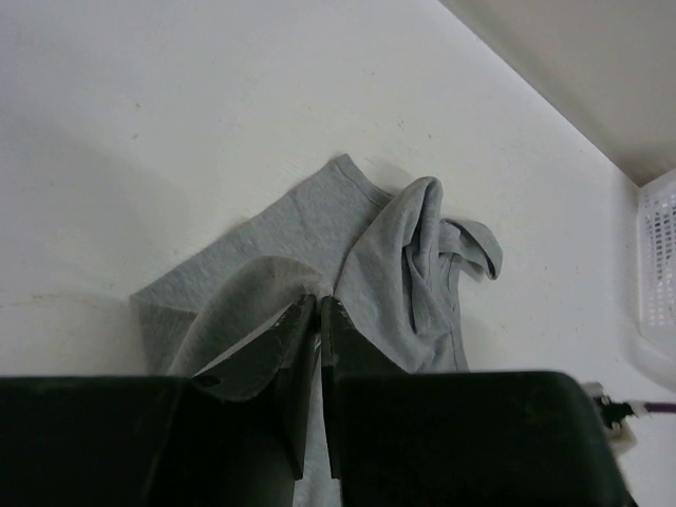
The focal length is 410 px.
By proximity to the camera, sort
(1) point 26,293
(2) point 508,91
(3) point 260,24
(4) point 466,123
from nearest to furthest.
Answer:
(1) point 26,293 < (3) point 260,24 < (4) point 466,123 < (2) point 508,91

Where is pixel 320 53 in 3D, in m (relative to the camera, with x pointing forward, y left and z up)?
(0.397, 0.009, 0.200)

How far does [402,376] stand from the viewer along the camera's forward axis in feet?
0.112

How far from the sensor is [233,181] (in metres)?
0.324

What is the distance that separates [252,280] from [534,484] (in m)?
0.173

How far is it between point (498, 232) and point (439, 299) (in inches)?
6.11

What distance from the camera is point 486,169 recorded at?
0.500 meters

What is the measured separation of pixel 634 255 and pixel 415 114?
0.486m

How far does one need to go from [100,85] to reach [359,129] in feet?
0.734

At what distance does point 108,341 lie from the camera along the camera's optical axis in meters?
0.258

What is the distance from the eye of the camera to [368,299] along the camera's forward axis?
35.9 centimetres

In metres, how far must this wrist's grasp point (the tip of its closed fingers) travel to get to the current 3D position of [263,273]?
0.055

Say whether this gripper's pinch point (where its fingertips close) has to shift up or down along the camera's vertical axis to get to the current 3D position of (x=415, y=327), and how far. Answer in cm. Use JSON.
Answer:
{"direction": "down", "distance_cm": 4.6}

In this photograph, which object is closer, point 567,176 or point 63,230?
point 63,230

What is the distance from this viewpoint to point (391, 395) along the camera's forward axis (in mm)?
33

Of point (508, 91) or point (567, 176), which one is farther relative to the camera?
point (567, 176)

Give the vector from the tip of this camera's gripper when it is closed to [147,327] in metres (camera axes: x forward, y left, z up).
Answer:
(0.122, 0.116, -0.029)

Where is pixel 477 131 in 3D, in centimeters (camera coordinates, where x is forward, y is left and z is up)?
(50.7, -18.3, 15.8)

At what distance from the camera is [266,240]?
0.329 metres

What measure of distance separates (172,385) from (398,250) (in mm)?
332

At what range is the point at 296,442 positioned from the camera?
0.104 meters

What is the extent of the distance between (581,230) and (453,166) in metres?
0.266

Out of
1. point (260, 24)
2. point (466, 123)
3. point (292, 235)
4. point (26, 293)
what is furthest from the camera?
point (466, 123)

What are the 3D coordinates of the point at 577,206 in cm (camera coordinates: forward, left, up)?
(60.1, -36.4, 7.8)

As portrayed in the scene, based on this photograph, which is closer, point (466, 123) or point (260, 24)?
point (260, 24)

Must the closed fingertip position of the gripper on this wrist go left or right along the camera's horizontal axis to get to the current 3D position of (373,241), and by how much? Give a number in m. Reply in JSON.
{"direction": "right", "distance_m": 0.043}

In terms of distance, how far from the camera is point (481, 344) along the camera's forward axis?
1.433ft
